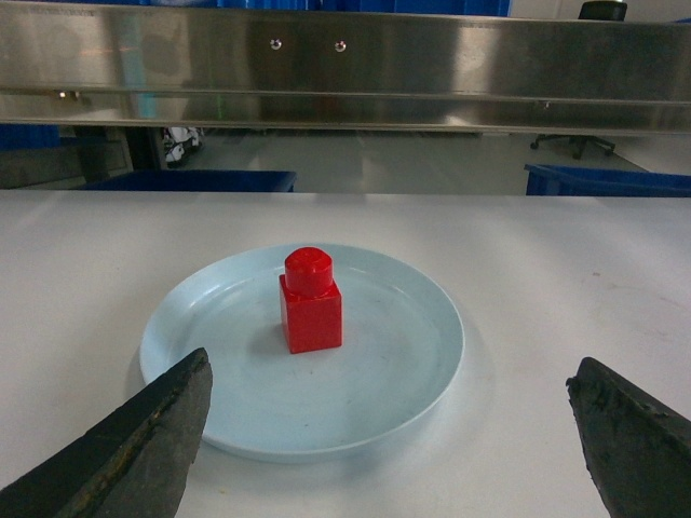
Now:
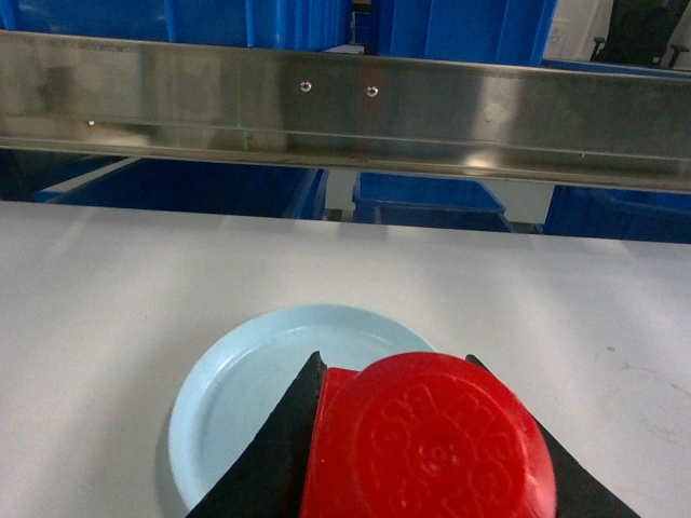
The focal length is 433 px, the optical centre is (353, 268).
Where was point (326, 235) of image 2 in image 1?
[304, 203]
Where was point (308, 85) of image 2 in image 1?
[278, 43]
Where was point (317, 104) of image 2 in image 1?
[288, 61]
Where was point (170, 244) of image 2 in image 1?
[146, 216]
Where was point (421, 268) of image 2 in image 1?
[402, 223]
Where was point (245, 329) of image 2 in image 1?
[225, 264]
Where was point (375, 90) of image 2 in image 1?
[343, 45]
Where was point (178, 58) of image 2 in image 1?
[150, 18]
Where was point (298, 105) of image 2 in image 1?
[269, 63]
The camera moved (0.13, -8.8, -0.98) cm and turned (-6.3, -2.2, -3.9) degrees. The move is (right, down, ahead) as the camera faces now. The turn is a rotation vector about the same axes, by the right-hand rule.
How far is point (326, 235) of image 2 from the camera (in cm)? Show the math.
Match in image 1: (304, 203)
Lens distortion: small
Corrected for the turn = (304, 203) rotated by (6.3, 2.2, 3.9) degrees = (326, 151)
Disparity in y = 151 - 235 = -84 px
Pixels from centre = 151 - 268 = -117 px
Depth = (focal length × move down - pixels from centre × move ahead) / disparity = (433 × (-8.8) - (-117) × (-0.98)) / (-84) = (-3810.4 - 114.66) / (-84) = -3925.06 / (-84) = 46.7 cm
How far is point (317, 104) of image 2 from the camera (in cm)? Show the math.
Match in image 1: (288, 61)
Lens distortion: small
Corrected for the turn = (288, 61) rotated by (6.3, 2.2, 3.9) degrees = (318, -4)
Disparity in y = -4 - 104 = -108 px
Pixels from centre = -4 - 268 = -272 px
Depth = (focal length × move down - pixels from centre × move ahead) / disparity = (433 × (-8.8) - (-272) × (-0.98)) / (-108) = (-3810.4 - 266.56) / (-108) = -4076.96 / (-108) = 37.7 cm
